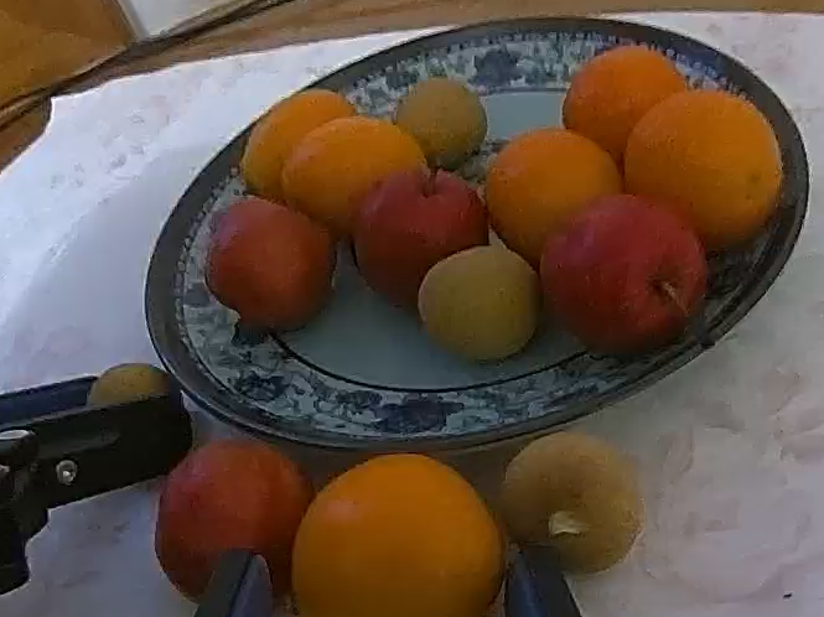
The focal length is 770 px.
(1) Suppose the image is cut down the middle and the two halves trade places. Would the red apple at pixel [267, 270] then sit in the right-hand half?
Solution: yes
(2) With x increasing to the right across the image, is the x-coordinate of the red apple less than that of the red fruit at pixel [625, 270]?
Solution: yes
